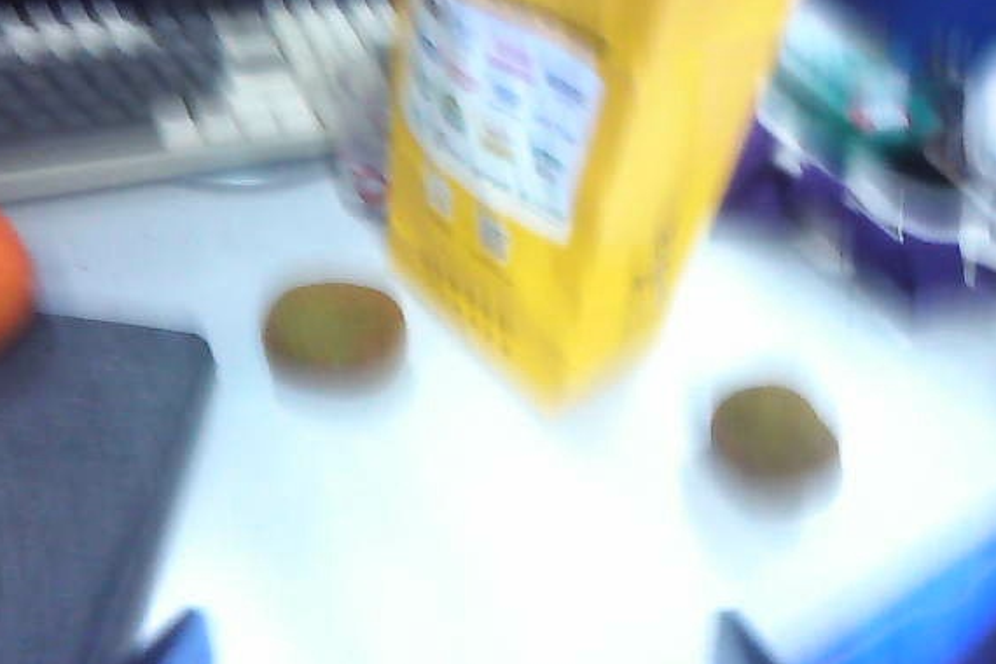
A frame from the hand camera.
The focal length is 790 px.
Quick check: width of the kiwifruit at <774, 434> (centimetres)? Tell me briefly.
The kiwifruit at <774, 434> has a width of 4.9cm.
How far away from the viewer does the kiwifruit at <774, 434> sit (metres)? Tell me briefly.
Seen from the camera, the kiwifruit at <774, 434> lies at a depth of 0.386m.
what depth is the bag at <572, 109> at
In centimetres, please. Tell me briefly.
The distance from the camera to the bag at <572, 109> is 31.9cm.
